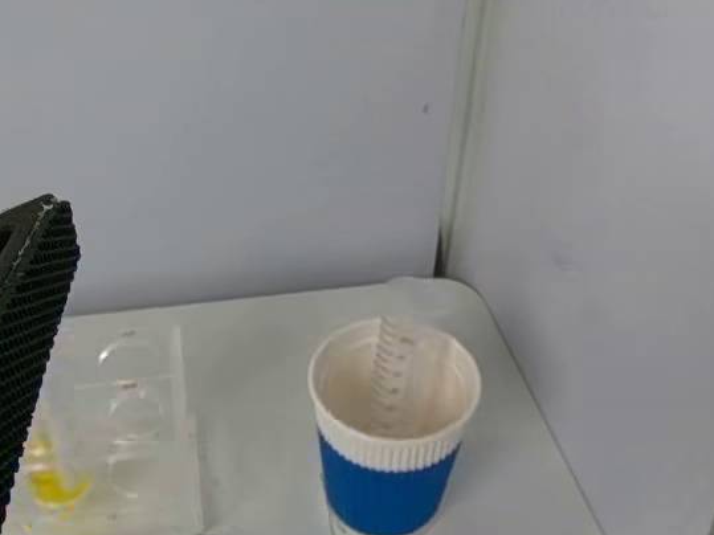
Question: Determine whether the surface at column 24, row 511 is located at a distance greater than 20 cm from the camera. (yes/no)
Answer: Yes.

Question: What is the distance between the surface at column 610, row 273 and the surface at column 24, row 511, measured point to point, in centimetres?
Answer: Looks like 30.3 cm.

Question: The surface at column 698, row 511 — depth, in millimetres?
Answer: Close to 352 mm.

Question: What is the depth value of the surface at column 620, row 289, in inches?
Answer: Depth: 15.5 in.

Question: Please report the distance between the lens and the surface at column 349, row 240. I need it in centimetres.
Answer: It's about 58.5 cm away.

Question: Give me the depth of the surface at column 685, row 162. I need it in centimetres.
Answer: Close to 33.1 cm.

